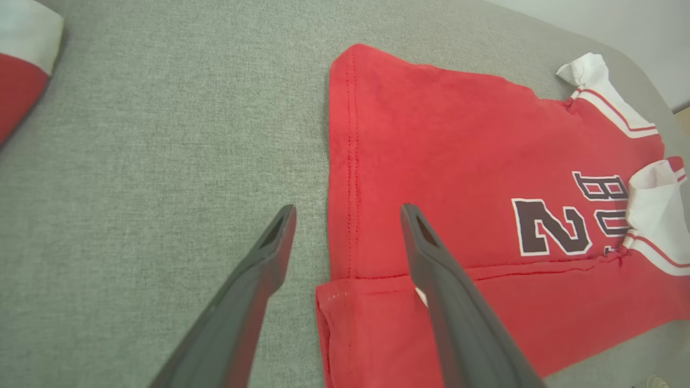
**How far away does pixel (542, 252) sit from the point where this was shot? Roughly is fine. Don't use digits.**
one hundred ninety-two millimetres

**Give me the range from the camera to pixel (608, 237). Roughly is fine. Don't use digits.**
two hundred sixteen millimetres

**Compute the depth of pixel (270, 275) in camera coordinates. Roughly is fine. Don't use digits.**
eighty-two millimetres

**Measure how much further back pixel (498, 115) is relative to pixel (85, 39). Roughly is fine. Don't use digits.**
sixty-six millimetres

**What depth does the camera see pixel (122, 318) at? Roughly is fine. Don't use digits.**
one hundred sixteen millimetres

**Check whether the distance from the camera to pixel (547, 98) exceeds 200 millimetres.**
yes

